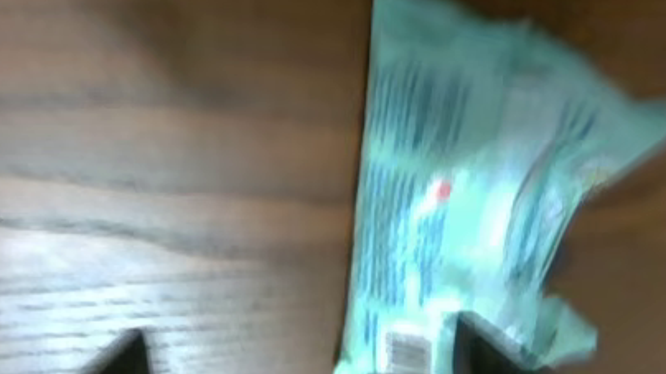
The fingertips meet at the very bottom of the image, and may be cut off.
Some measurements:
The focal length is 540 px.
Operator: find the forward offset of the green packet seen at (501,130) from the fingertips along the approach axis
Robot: The green packet seen at (501,130) is 0.08 metres ahead.
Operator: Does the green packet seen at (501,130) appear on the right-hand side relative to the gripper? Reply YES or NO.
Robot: YES
